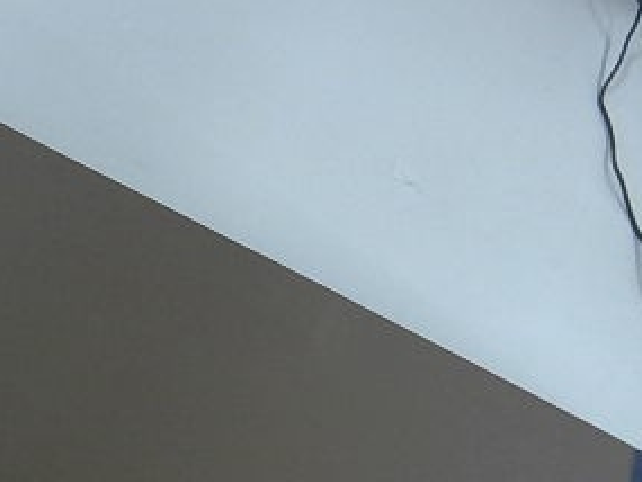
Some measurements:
1. Camera-to-spot at pixel (129, 280) range?
[A] 19.7 inches
[B] 11.6 inches
[A] 19.7 inches
2. Which is closest to the camera between the spot at pixel (305, 368) and the spot at pixel (266, 219)?
[A] the spot at pixel (266, 219)
[B] the spot at pixel (305, 368)
[B] the spot at pixel (305, 368)
3. I'm trying to figure out if the spot at pixel (388, 52) or the spot at pixel (64, 91) is closer to the camera. Which?
[A] the spot at pixel (64, 91)
[B] the spot at pixel (388, 52)
[A] the spot at pixel (64, 91)
